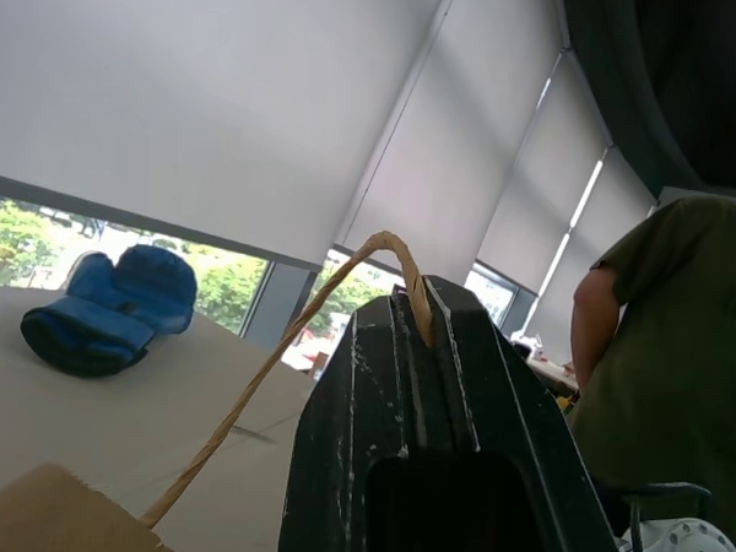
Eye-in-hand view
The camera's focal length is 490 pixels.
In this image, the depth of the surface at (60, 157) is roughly 817 millimeters.
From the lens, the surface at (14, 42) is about 702 millimeters away.
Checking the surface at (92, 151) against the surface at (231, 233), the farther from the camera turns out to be the surface at (231, 233).
